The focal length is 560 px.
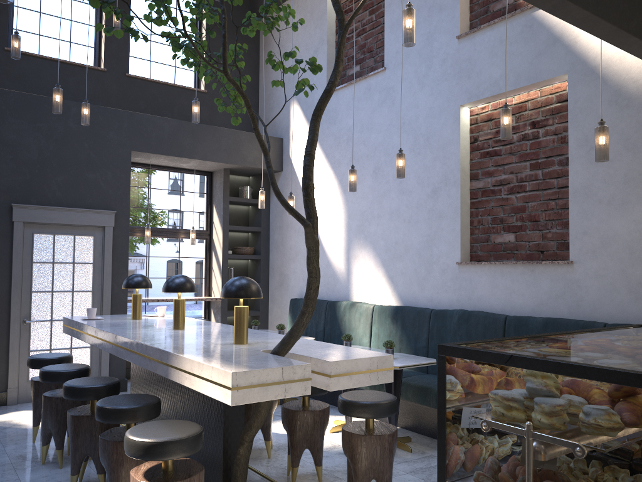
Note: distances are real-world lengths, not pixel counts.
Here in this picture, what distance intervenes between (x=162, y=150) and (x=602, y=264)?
17.5 ft

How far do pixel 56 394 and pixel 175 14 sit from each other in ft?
20.5

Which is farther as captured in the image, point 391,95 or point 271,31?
point 391,95

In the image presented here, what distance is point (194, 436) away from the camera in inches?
103

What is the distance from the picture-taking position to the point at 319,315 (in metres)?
7.16

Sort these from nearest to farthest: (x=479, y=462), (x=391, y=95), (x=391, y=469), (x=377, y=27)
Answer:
(x=479, y=462) < (x=391, y=469) < (x=391, y=95) < (x=377, y=27)

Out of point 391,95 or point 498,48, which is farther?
point 391,95

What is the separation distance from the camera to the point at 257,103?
354 inches

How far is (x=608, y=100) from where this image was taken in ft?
14.5

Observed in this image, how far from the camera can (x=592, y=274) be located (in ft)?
14.7

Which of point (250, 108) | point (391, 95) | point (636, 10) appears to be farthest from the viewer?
point (391, 95)

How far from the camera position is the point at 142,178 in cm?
786

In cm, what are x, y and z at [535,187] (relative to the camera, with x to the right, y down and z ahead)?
(196, -53, 508)

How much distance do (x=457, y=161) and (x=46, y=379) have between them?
4185 mm

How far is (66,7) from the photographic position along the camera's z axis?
751 cm

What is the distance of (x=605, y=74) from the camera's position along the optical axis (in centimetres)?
444

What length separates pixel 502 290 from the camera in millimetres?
5155

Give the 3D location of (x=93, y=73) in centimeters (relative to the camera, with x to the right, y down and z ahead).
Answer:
(-307, -232, 749)

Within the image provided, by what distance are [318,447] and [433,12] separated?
15.1 feet

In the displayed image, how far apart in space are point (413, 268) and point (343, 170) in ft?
5.82

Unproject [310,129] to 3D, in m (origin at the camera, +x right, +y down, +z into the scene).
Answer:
(-0.06, -0.62, 2.97)

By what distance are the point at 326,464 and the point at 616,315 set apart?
2535mm

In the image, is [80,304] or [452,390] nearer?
[452,390]
